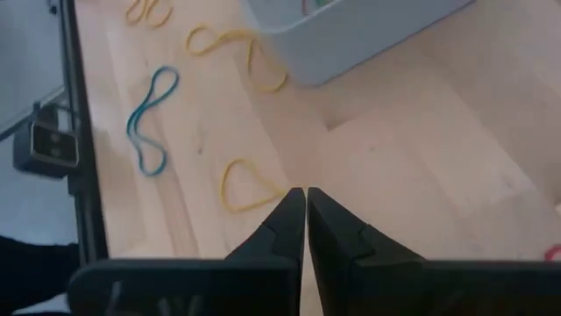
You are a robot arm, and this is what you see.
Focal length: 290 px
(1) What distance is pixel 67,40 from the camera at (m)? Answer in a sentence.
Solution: From where the picture was taken, pixel 67,40 is about 0.395 metres away.
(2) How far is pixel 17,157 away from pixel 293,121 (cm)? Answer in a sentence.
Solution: The segment joining pixel 17,157 and pixel 293,121 has a length of 25.6 centimetres.
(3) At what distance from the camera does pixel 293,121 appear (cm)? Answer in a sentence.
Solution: The estimated depth of pixel 293,121 from the camera is 24.4 centimetres.
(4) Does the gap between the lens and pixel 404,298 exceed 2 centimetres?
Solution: Yes
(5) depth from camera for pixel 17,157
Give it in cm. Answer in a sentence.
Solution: The z-distance from the camera to pixel 17,157 is 26.0 centimetres.
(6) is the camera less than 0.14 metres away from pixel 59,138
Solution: No
